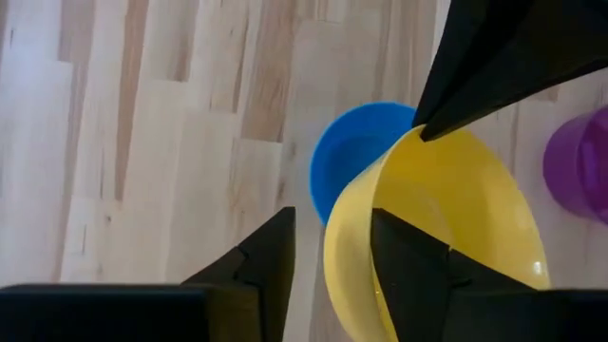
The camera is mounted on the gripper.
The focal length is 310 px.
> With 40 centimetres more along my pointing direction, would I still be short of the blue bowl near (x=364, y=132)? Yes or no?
no
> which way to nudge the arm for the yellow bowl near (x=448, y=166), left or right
right
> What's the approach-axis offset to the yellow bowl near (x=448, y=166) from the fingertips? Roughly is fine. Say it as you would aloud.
six centimetres
